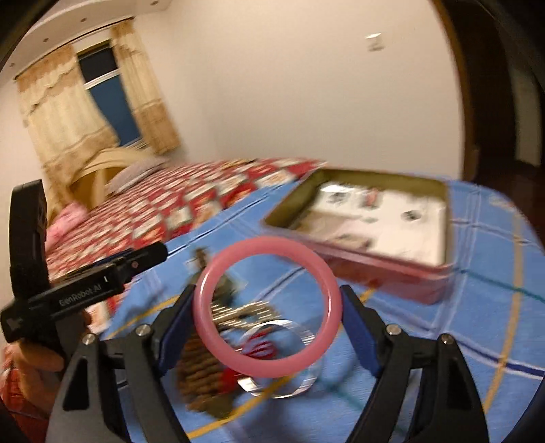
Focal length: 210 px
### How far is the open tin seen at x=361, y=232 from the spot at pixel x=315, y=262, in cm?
Close to 14.8 cm.

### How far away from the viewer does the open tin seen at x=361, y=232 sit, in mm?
About 236 mm.

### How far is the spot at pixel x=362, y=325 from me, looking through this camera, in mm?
79 mm, roughly.

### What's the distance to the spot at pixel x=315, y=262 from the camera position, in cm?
About 11.8 cm from the camera.

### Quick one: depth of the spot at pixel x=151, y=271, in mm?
The depth is 277 mm.

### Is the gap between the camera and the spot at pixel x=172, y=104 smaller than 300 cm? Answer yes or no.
yes

